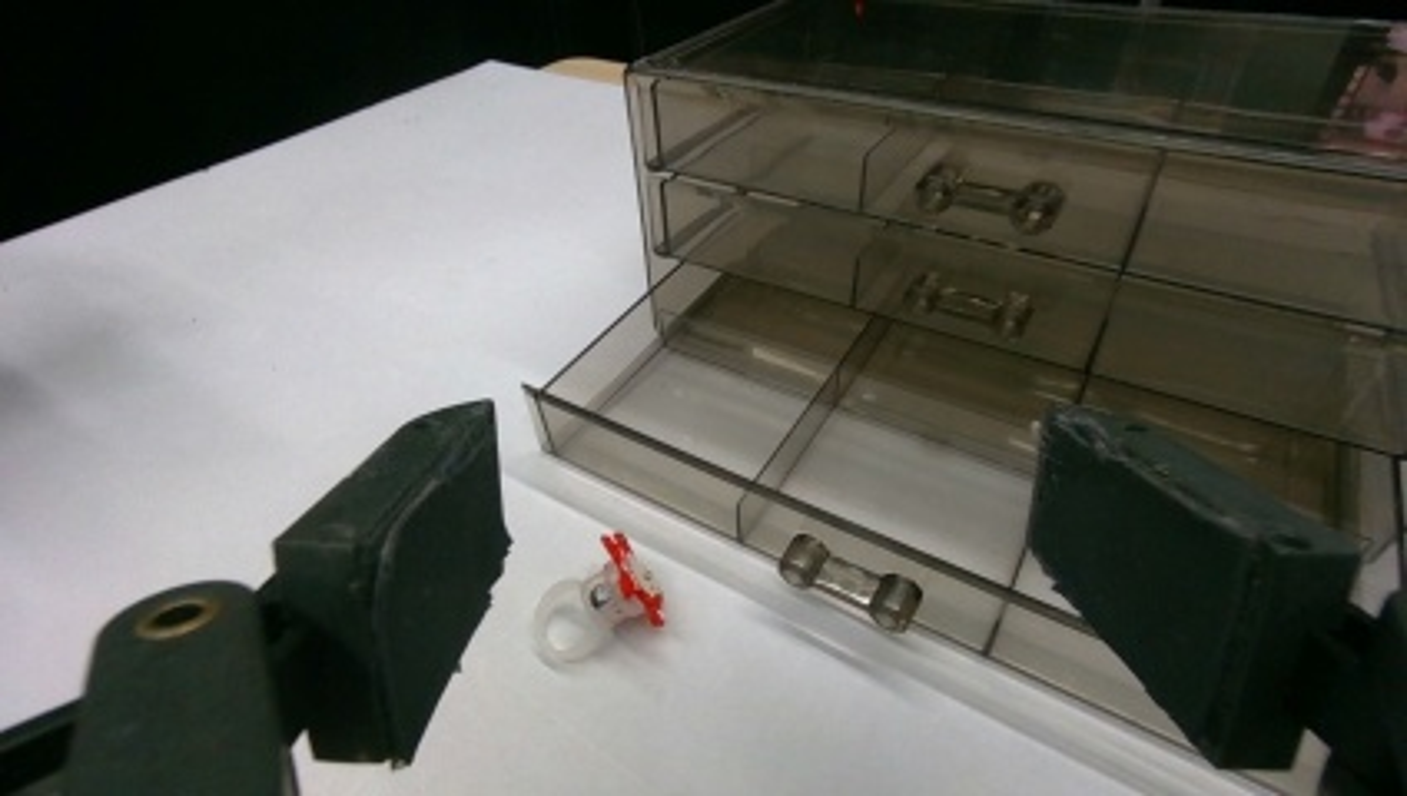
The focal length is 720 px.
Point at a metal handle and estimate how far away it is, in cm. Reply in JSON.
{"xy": [887, 595], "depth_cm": 17.4}
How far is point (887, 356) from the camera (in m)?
0.270
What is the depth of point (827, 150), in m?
0.207
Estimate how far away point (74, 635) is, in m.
0.203
